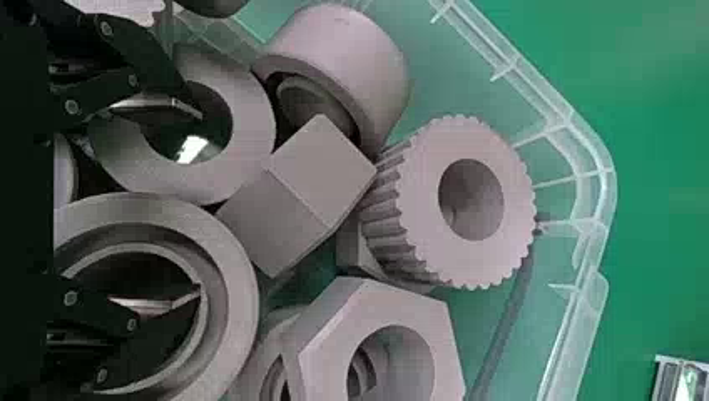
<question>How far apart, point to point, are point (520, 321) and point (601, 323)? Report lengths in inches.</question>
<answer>~10.5 inches</answer>
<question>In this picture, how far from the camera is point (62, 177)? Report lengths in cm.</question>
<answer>~17.6 centimetres</answer>
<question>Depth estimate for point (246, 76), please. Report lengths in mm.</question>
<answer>~224 millimetres</answer>
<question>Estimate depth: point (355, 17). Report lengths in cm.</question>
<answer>~20.6 centimetres</answer>
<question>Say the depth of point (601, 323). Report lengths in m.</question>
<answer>~0.392 metres</answer>
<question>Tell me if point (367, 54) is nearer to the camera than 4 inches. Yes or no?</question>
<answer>no</answer>
